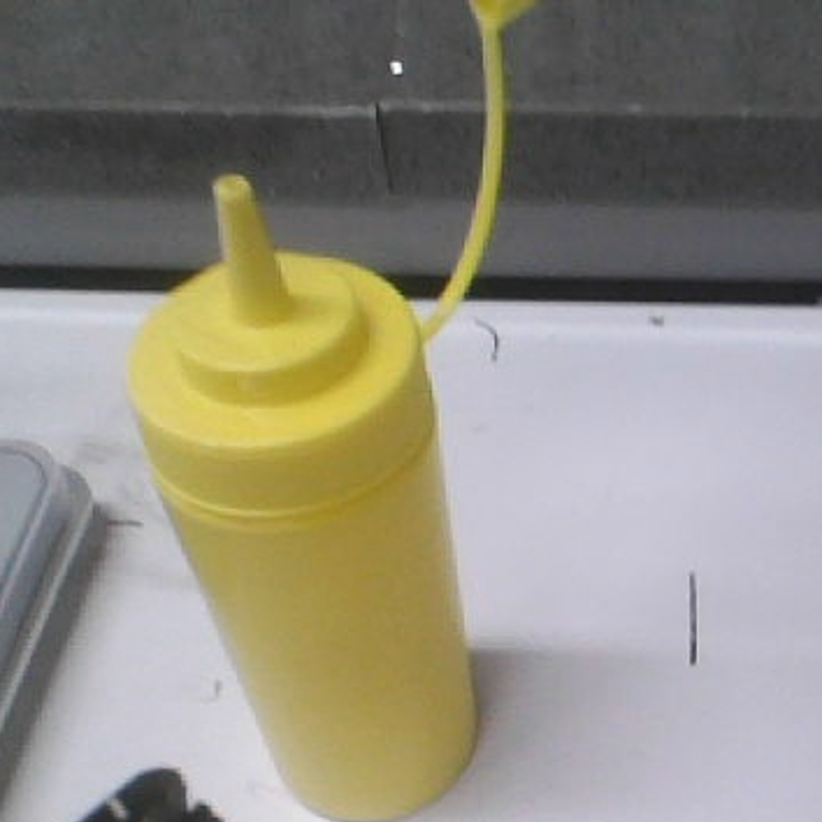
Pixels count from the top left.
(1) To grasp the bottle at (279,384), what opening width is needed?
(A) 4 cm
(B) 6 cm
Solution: B
